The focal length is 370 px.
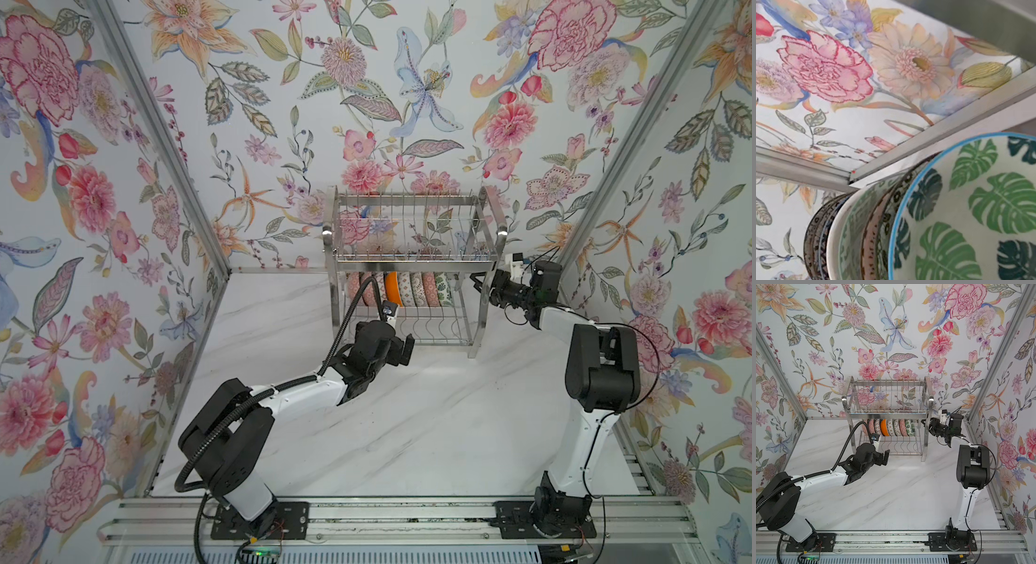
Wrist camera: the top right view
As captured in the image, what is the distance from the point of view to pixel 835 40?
0.43 meters

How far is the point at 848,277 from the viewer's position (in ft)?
0.81

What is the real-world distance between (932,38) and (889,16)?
0.160 feet

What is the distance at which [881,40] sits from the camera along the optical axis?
414 mm

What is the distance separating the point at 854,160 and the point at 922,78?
0.40m

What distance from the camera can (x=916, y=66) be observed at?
0.44 meters

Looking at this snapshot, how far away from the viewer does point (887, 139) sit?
2.176ft

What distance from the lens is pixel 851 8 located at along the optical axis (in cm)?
38.0

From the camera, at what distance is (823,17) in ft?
1.32

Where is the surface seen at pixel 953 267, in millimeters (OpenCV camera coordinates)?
(34, 71, 210)

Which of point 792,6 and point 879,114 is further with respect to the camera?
point 879,114

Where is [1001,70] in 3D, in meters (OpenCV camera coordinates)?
(0.115, -0.069, 0.403)

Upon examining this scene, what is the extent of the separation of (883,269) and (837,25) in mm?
280

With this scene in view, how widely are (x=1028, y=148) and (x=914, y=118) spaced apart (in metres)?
0.37

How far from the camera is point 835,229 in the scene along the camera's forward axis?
0.30m

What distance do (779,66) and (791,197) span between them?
0.45m

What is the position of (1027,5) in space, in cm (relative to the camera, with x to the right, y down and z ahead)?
(4.2, -3.9, 11.9)

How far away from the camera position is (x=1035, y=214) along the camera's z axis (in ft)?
0.68

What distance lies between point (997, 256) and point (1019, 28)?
0.13m
